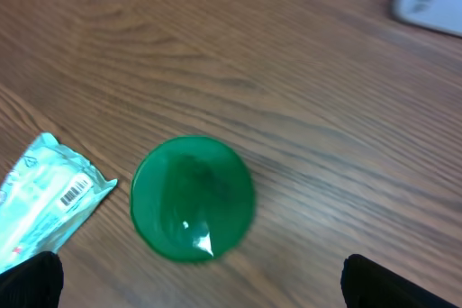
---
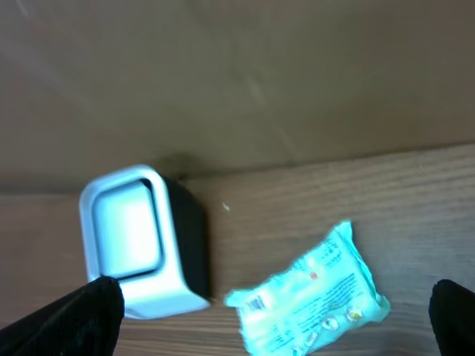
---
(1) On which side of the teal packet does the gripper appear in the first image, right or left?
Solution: Right.
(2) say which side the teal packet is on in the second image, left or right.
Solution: Right.
